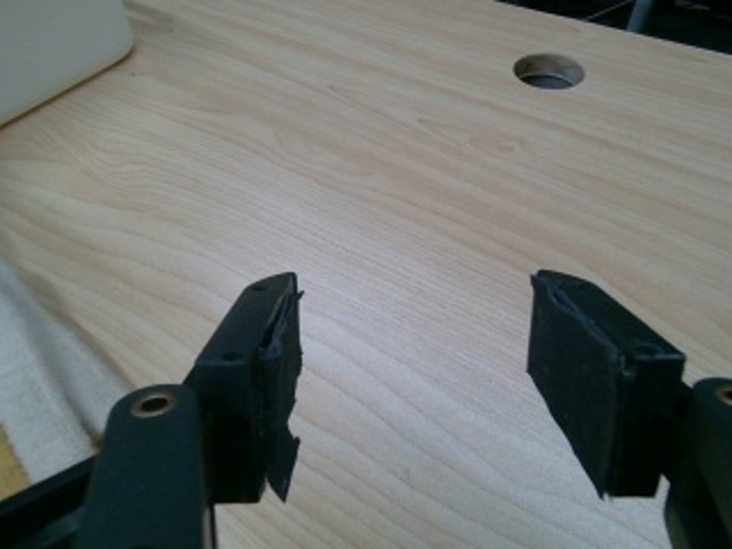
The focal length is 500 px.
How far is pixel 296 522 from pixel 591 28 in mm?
411

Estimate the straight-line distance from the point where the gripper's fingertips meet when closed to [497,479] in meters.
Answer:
0.107

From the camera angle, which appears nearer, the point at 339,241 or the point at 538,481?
the point at 538,481

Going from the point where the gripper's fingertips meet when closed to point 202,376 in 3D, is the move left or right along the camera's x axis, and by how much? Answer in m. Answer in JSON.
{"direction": "left", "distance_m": 0.034}

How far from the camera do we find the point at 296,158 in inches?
12.14

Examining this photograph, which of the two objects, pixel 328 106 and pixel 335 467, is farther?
pixel 328 106

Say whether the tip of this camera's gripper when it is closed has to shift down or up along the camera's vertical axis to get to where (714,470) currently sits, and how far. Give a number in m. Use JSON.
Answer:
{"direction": "down", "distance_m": 0.017}

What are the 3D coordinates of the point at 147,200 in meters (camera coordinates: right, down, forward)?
(-0.127, -0.043, 0.292)

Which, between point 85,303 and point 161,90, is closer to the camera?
point 85,303

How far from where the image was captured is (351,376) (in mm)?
213

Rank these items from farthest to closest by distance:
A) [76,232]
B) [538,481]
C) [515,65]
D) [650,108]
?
[515,65], [650,108], [76,232], [538,481]

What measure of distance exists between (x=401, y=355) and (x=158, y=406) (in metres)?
0.157

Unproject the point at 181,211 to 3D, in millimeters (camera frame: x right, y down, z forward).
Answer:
(-104, -36, 283)

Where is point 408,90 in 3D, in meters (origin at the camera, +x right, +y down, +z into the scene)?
(0.030, -0.130, 0.349)

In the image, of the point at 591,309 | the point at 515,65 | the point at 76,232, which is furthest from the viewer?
the point at 515,65

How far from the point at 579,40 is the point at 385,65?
0.504 ft

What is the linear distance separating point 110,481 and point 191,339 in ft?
0.599

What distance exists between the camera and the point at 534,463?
0.186 meters

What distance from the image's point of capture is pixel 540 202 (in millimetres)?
273

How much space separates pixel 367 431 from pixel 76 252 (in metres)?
0.187

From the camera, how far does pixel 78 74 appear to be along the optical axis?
14.65 inches

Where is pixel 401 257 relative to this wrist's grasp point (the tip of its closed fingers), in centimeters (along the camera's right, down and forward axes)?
(0.7, -1.5, 14.1)

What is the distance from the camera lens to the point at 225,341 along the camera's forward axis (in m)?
0.076

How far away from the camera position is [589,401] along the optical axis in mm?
77

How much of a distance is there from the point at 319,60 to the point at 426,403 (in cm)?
28.9

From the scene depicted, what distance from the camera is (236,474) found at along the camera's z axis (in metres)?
0.072

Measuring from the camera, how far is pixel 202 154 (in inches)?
12.43
